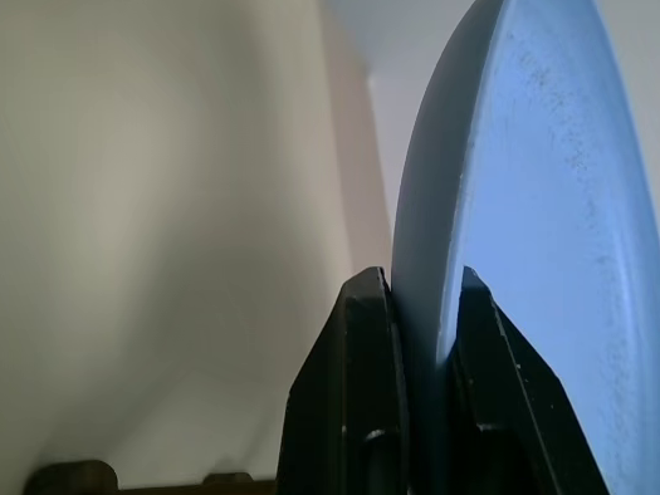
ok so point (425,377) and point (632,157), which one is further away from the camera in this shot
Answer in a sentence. Point (632,157) is the more distant one.
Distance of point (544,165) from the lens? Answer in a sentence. That's 16.7 cm.
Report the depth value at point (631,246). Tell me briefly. Roughly 21.1 cm.
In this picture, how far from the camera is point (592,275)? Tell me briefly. 19.6 cm from the camera.
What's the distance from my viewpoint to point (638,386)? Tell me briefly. 20.2 cm.
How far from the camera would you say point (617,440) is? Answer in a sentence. I'd say 18.7 cm.
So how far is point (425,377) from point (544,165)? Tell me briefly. About 12.6 cm.
